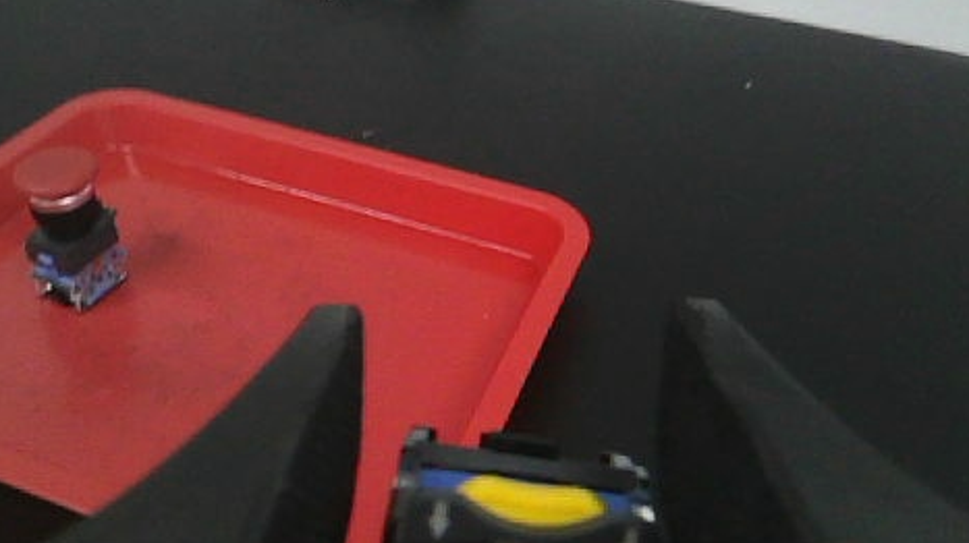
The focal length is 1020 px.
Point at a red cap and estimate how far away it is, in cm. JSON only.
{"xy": [54, 177], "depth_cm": 48.4}
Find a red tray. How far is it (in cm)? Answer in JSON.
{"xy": [254, 222], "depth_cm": 58.6}
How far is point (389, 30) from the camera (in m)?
0.802
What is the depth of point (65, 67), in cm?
72.7
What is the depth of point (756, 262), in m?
0.584
